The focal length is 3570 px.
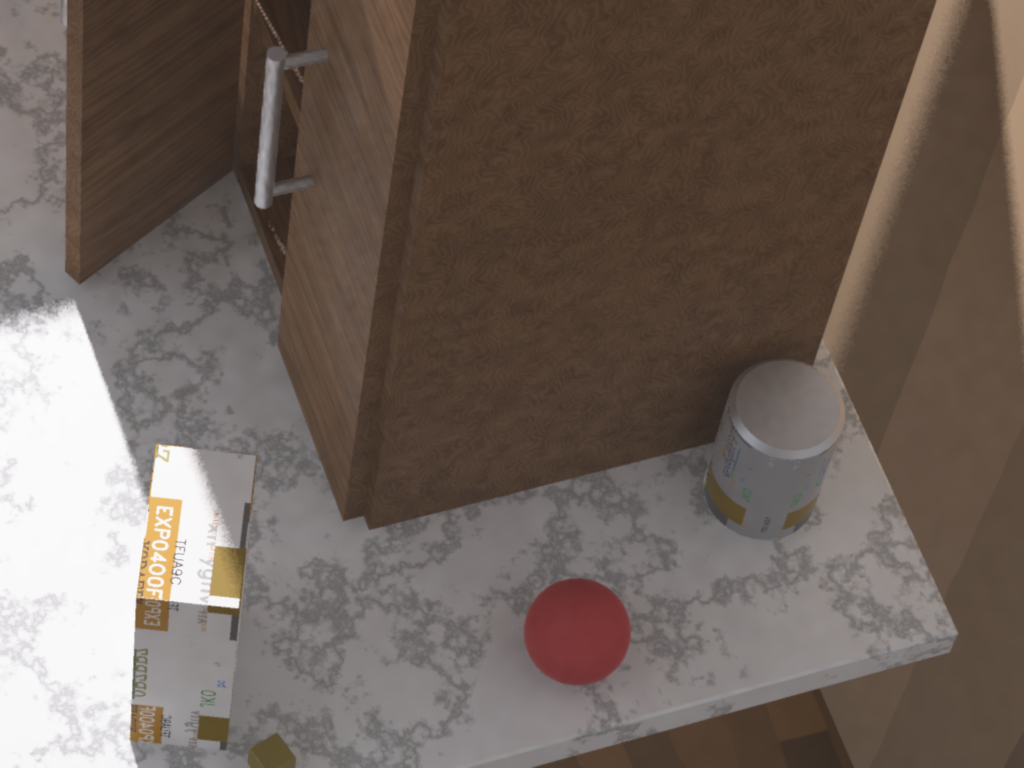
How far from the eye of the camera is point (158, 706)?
2.13 meters

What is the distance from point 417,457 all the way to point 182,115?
0.911 feet

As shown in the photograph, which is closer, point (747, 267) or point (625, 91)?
point (625, 91)

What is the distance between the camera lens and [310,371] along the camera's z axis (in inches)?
88.93

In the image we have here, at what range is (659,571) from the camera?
7.481 feet

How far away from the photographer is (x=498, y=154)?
195.1 cm

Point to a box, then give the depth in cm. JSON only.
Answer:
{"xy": [191, 596], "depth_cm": 202.7}

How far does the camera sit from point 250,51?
228.3 cm

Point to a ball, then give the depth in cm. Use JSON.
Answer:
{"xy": [577, 631], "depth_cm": 217.9}

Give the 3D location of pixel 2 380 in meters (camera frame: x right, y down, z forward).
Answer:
(-0.329, -0.002, 2.302)

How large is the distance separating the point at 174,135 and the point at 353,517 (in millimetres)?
274

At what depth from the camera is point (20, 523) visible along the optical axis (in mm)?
2248

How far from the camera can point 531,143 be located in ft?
6.41

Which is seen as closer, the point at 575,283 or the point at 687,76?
the point at 687,76

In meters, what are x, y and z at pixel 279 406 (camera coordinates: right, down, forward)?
(-0.151, 0.015, 2.314)

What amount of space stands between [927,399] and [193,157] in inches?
27.79

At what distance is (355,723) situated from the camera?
220.0 cm

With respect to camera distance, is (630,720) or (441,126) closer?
(441,126)

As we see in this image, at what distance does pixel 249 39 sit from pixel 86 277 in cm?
20.1
